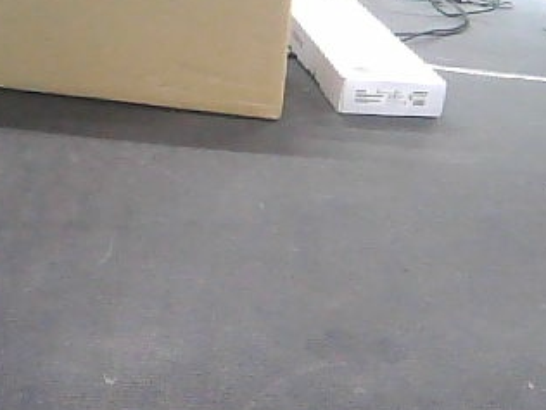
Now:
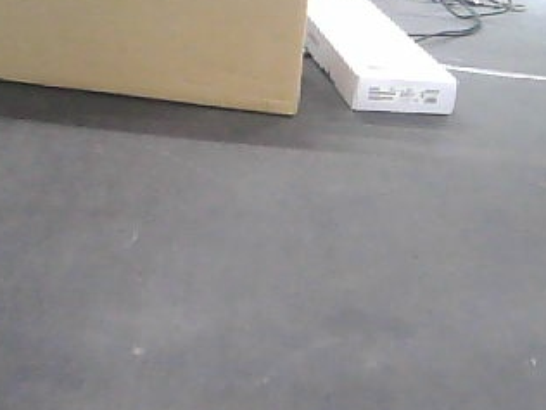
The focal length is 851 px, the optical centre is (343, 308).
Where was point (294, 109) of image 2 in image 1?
[278, 113]
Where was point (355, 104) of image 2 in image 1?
[341, 107]
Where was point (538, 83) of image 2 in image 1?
[528, 84]
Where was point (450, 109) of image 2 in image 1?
[438, 112]
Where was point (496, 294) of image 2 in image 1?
[490, 312]
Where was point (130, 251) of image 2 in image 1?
[103, 269]
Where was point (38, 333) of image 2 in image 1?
[2, 362]
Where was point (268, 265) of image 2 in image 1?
[250, 283]
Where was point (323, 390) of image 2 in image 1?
out of view
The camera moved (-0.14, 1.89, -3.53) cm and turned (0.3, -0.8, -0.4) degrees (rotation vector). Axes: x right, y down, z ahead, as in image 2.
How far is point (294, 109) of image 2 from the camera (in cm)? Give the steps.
Same point in image 1: (278, 113)
Lens distortion: small
Corrected for the turn = (278, 113) rotated by (-0.3, 0.8, 0.4) degrees = (291, 117)
Shift in y = 117 - 109 = 8 px, too small to triangulate
Depth ≈ 104.6 cm
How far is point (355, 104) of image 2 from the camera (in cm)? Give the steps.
Same point in image 1: (341, 107)
Lens distortion: small
Corrected for the turn = (341, 107) rotated by (-0.3, 0.8, 0.4) degrees = (354, 112)
Shift in y = 112 - 104 = 8 px, too small to triangulate
Depth ≈ 110.5 cm
